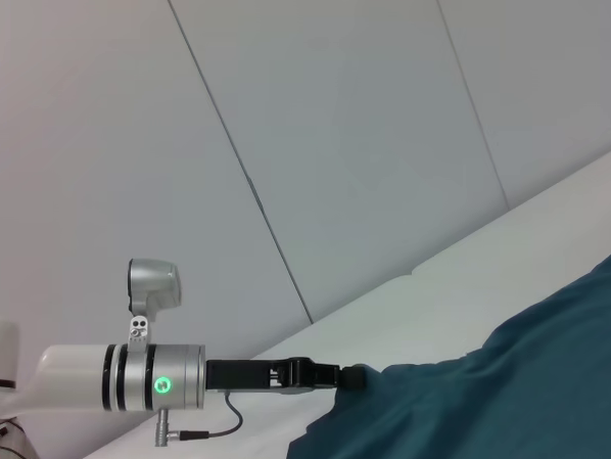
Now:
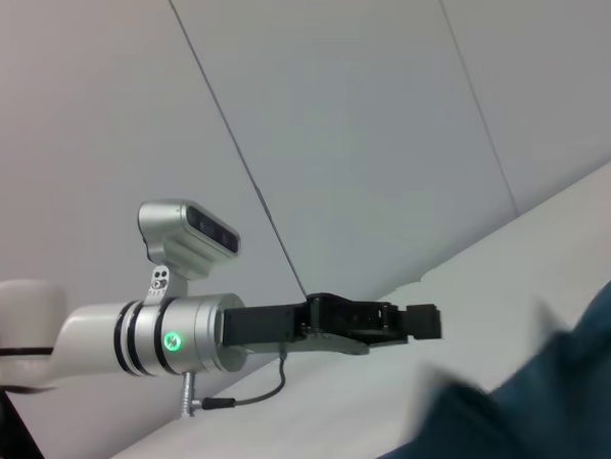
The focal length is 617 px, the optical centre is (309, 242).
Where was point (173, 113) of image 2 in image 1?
[165, 104]
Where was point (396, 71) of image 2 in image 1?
[390, 63]
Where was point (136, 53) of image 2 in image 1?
[128, 43]
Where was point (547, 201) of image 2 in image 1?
[538, 195]
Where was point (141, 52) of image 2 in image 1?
[133, 42]
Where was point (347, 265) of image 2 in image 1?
[339, 257]
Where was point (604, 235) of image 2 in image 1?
[594, 229]
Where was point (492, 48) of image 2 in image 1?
[486, 42]
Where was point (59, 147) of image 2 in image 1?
[50, 137]
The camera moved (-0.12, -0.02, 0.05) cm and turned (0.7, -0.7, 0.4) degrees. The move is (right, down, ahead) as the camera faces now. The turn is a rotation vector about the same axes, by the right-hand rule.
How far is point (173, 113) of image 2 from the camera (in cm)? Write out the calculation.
In image 1: (165, 104)
Lens distortion: small
Without the rotation = (165, 104) rotated by (-0.7, 0.7, -0.4) degrees = (172, 113)
Parallax in x = 172 - 173 = -1 px, too small to triangulate
Depth by eye ≈ 80.0 cm
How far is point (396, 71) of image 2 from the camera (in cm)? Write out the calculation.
In image 1: (390, 63)
Lens distortion: small
Without the rotation = (390, 63) rotated by (-0.7, 0.7, -0.4) degrees = (396, 70)
Parallax in y = 70 - 71 = -1 px, too small to triangulate
Depth by eye ≈ 90.7 cm
